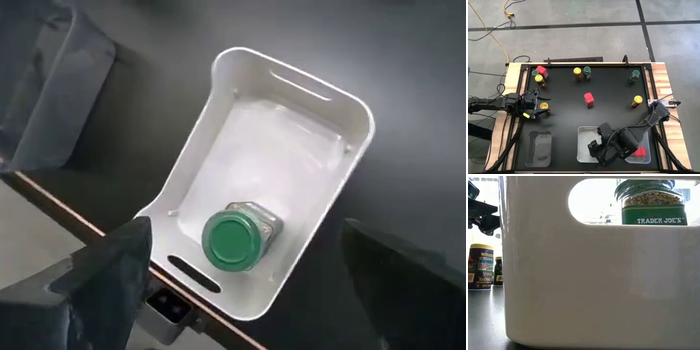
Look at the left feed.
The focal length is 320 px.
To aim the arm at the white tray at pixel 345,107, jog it 90 millimetres right and 19 millimetres up.
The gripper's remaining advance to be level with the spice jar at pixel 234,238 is 97 millimetres.
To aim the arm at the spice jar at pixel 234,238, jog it 0 millimetres left and 62 millimetres down.
